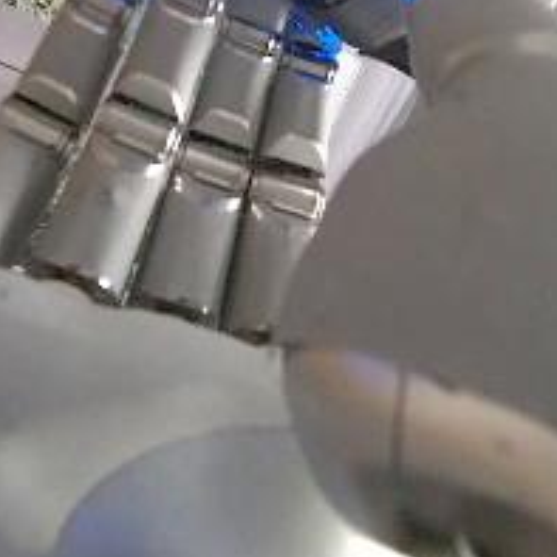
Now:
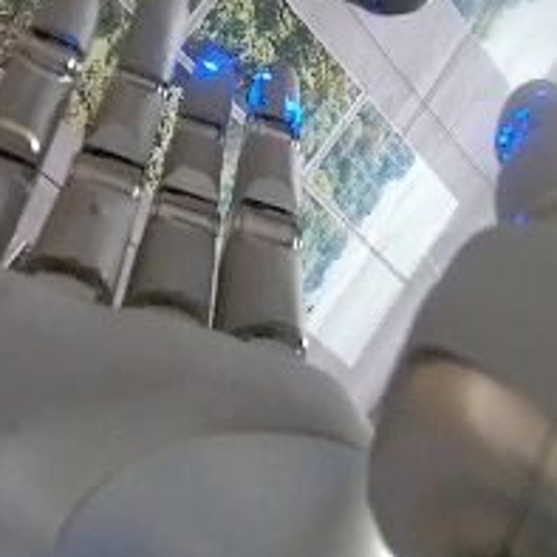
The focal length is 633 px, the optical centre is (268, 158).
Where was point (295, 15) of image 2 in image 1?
out of view
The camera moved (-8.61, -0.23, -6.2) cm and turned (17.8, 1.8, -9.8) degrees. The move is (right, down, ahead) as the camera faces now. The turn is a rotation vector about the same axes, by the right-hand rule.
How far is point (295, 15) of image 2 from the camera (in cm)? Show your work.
Same point in image 1: out of view, so can't triangulate
Estimated depth ≈ 64.5 cm
